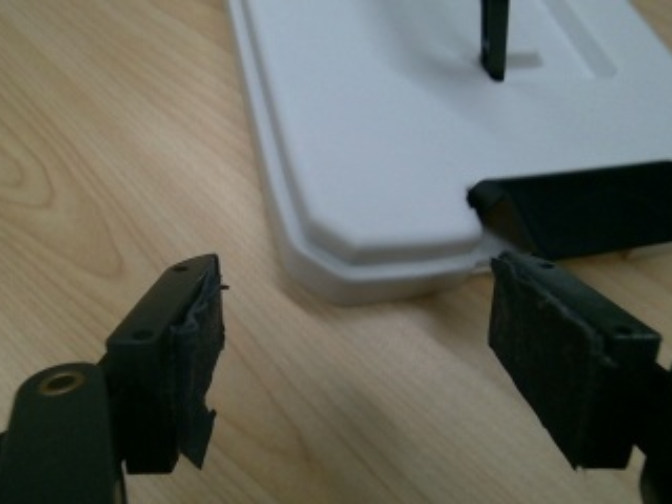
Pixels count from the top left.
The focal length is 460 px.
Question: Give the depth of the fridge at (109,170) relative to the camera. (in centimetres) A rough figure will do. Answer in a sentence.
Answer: I can't see the fridge here.

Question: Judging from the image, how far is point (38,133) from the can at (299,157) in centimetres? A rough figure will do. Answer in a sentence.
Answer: No can in view, so I can't say.

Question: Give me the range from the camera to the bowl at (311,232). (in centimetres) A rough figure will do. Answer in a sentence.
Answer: I can't answer that: there isn't a bowl in the photo.

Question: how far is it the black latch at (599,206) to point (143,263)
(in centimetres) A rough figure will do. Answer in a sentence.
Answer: In the real scene, the black latch at (599,206) and point (143,263) are separated by 14 cm, point to point.

